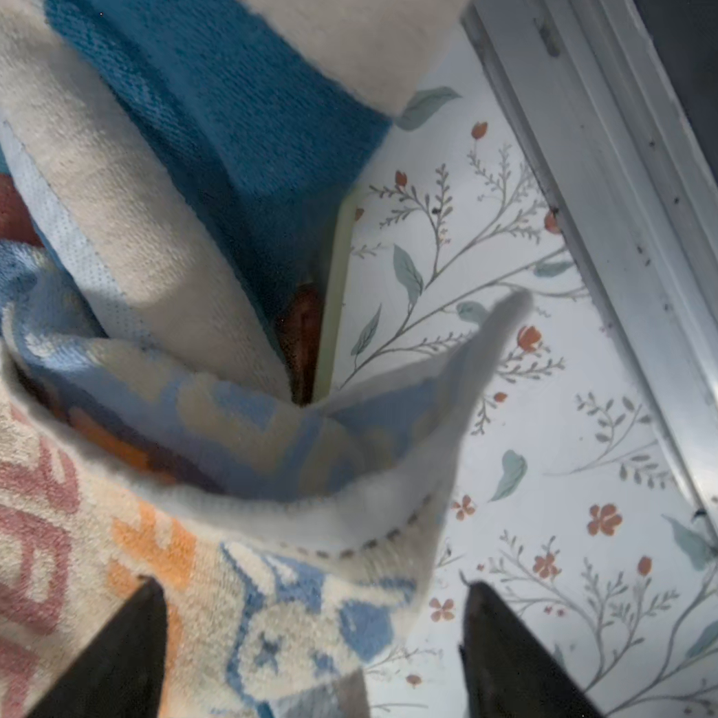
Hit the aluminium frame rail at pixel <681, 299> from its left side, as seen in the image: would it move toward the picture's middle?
no
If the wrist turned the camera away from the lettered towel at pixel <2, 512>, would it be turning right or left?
right
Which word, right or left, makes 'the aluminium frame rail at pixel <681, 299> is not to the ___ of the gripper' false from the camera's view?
right
